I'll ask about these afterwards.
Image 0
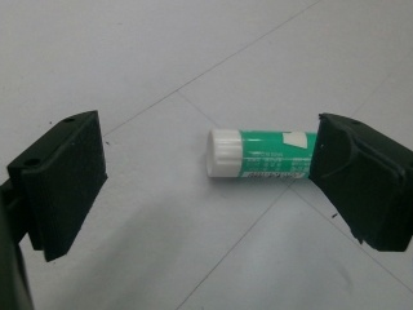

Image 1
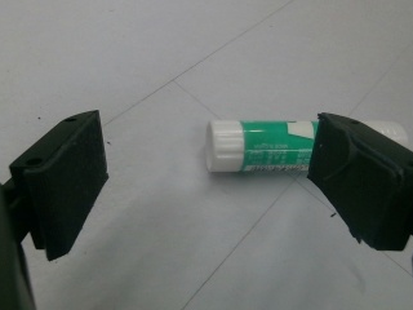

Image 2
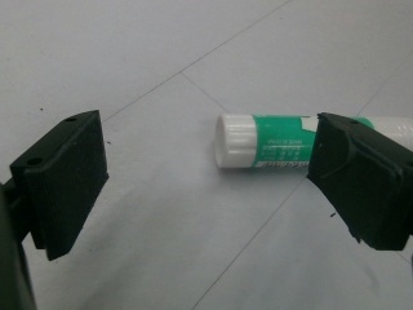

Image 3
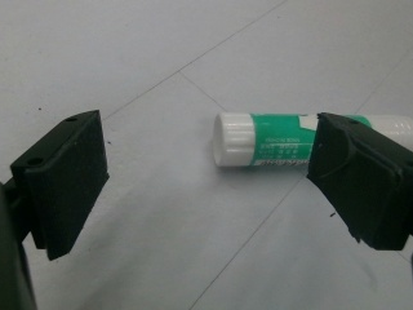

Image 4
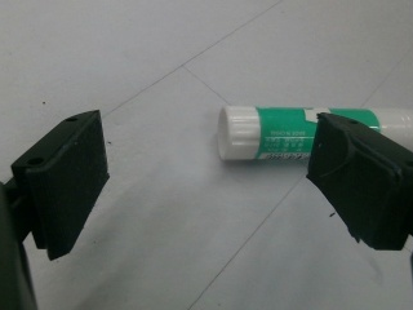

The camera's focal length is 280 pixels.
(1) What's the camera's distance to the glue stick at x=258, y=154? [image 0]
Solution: ~14.2 cm
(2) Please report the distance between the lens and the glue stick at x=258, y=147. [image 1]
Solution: ~13.2 cm
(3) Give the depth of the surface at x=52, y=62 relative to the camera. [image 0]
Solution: ~18.0 cm
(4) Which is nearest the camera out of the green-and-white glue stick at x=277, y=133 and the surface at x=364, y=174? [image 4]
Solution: The surface at x=364, y=174
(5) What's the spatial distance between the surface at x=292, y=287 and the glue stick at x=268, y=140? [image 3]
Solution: ~6.3 cm
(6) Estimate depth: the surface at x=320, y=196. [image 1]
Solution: ~14.8 cm
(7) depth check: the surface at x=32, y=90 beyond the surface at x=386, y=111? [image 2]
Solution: No
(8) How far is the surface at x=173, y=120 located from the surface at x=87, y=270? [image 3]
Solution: ~8.2 cm
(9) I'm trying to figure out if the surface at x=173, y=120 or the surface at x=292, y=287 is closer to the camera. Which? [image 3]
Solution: The surface at x=292, y=287
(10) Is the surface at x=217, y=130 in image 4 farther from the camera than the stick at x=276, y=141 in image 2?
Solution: Yes
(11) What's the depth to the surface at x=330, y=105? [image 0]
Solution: ~20.0 cm
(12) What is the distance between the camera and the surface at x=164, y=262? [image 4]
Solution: ~11.3 cm
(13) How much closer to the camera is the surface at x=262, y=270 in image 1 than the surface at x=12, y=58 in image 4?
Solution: 2.5 cm
